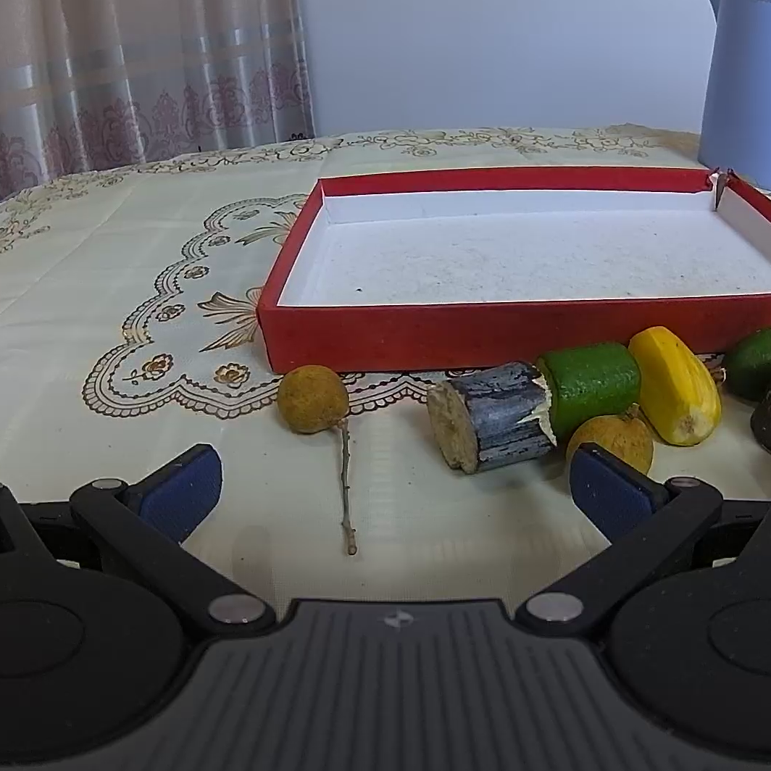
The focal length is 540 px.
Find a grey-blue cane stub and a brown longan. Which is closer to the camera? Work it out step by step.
Grey-blue cane stub: at (493, 424), depth ≈ 17.0 cm
Brown longan: at (313, 399), depth ≈ 20.0 cm
Depths: 17.0 < 20.0
Closer to the camera: grey-blue cane stub
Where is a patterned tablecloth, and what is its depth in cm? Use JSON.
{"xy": [40, 301], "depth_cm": 32.4}
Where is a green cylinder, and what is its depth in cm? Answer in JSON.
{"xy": [594, 385], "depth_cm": 18.2}
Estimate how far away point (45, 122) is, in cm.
74.5
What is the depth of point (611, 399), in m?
0.18
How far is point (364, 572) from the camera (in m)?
0.15
